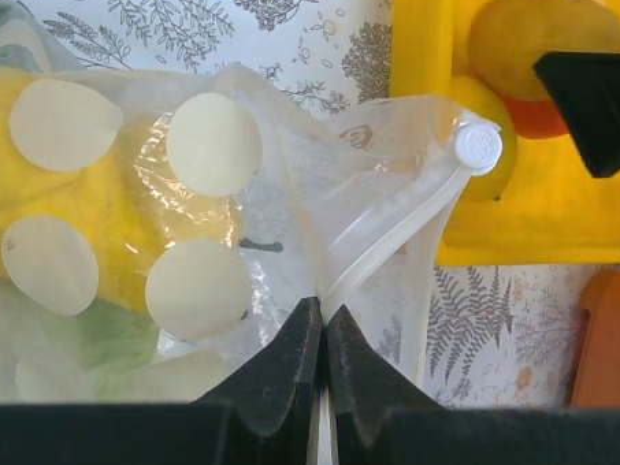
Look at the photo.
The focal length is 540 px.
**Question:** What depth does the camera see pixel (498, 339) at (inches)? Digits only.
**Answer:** 17.7

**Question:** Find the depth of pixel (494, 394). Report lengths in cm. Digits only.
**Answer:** 45.0

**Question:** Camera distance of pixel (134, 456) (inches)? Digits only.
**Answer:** 1.2

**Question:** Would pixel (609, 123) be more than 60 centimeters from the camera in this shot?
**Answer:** No.

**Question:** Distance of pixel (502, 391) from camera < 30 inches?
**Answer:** Yes.

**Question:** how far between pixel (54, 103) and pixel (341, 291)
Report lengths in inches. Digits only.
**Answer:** 4.3

